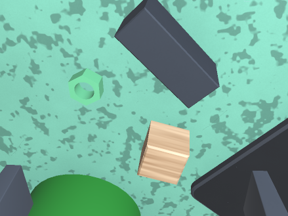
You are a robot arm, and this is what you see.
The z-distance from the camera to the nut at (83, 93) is 203 mm.
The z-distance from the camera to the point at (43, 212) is 227 mm.
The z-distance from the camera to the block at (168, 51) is 152 mm.
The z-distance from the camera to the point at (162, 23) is 149 mm.
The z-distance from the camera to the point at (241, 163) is 216 mm.
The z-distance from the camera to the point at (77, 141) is 233 mm.
